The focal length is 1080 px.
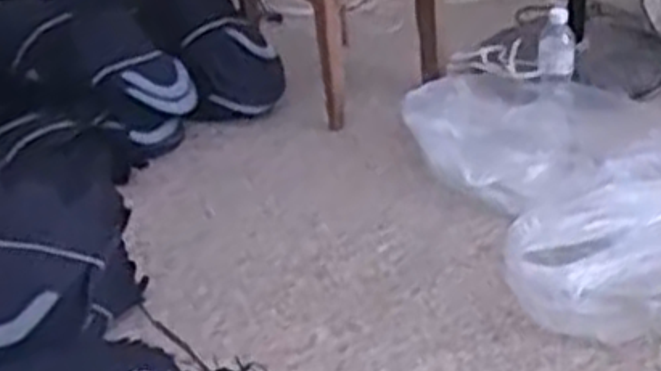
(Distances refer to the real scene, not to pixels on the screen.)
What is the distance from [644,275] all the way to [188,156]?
0.812 m

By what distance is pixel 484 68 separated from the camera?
6.818ft

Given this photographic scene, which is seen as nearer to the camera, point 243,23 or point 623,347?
point 623,347

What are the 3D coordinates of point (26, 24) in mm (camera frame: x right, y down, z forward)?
(-540, -286, 1975)

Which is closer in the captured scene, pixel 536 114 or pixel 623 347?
pixel 623 347

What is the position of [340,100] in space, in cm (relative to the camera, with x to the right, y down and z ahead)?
(1.8, -15.3, 194.0)

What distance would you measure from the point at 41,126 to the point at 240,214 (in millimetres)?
363

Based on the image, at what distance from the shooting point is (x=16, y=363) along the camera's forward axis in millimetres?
1372

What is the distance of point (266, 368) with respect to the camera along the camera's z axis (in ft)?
4.515

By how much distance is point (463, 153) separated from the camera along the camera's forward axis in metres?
1.754

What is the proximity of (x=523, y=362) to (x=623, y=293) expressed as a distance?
165 millimetres

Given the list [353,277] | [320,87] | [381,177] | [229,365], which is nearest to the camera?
[229,365]

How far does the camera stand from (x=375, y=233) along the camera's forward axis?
1.640m

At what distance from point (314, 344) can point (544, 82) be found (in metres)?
0.681

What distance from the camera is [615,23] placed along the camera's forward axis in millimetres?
2213

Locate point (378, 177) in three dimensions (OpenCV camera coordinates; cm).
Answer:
(7.8, -1.3, 173.6)

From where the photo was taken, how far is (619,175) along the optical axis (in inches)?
59.99

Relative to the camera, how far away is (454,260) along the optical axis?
1.589 meters

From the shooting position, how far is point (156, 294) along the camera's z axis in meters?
1.531

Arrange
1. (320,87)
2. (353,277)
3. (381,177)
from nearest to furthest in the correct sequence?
(353,277), (381,177), (320,87)

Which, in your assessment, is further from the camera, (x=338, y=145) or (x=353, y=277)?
(x=338, y=145)

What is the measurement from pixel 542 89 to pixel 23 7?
95.5cm

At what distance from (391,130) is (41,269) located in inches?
27.64
